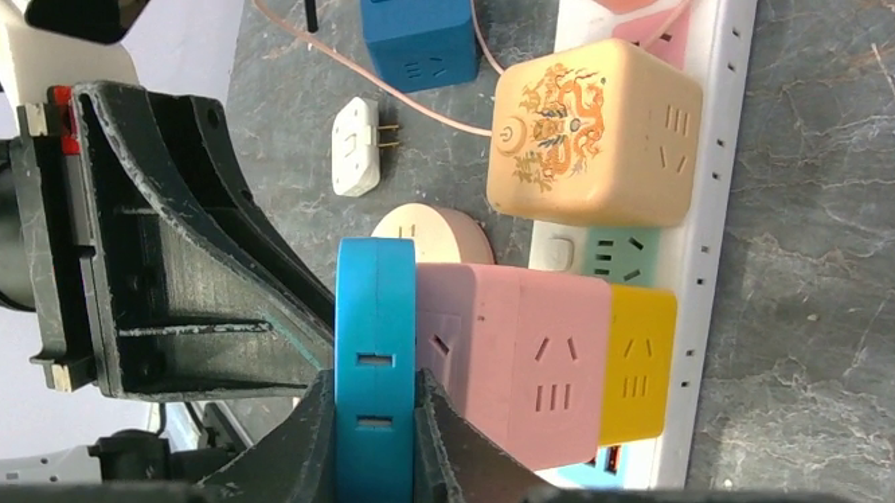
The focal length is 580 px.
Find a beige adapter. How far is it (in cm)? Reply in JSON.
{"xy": [597, 109], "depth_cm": 18.9}
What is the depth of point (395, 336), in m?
0.118
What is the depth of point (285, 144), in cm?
55.8
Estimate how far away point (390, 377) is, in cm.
11.7
